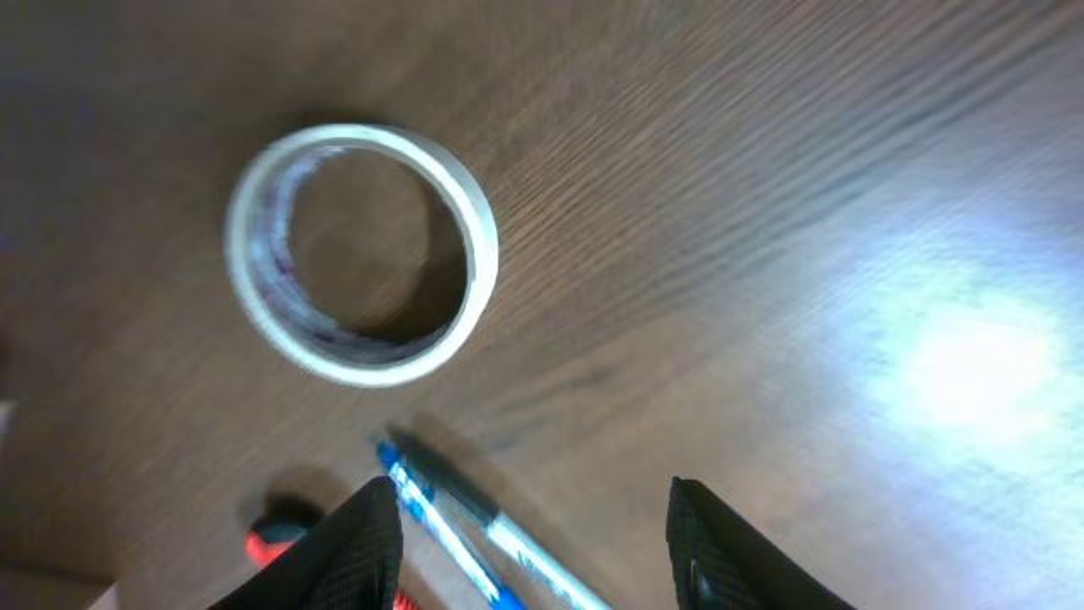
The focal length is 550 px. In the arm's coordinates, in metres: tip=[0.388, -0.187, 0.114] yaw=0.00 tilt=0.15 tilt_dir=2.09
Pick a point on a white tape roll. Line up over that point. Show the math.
White tape roll: at (359, 361)
Going straight down, the gripper lands at: (562, 300)
Error right in the picture: about -0.074 m
Error up in the picture: about -0.020 m
Picture right, in the arm's axes = (cos(yaw), sin(yaw)) = (cos(0.00), sin(0.00)) = (1.000, 0.000)
Picture up, in the arm's axes = (-sin(yaw), cos(yaw)) = (0.000, 1.000)
Move = error right * picture right + error up * picture up = -0.074 * (1.000, 0.000) + (-0.020) * (0.000, 1.000) = (-0.074, -0.020) m
New position = tip + move = (0.388, -0.187) + (-0.074, -0.020) = (0.314, -0.207) m
Length of the move = sqrt((-0.074)^2 + (-0.020)^2) = 0.077 m
Lined up to begin with (within 0.02 m)? 0.077 >= 0.02, so no
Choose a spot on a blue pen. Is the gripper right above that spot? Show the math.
Blue pen: at (415, 500)
Going straight down, the gripper lands at: (562, 300)
Error right in the picture: about -0.061 m
Error up in the picture: about -0.090 m
Picture right, in the arm's axes = (cos(yaw), sin(yaw)) = (cos(0.00), sin(0.00)) = (1.000, 0.000)
Picture up, in the arm's axes = (-sin(yaw), cos(yaw)) = (0.000, 1.000)
Move = error right * picture right + error up * picture up = -0.061 * (1.000, 0.000) + (-0.090) * (0.000, 1.000) = (-0.061, -0.090) m
New position = tip + move = (0.388, -0.187) + (-0.061, -0.090) = (0.327, -0.277) m
Length of the move = sqrt((-0.061)^2 + (-0.090)^2) = 0.109 m
Lined up (within 0.02 m)? 0.109 >= 0.02, so no
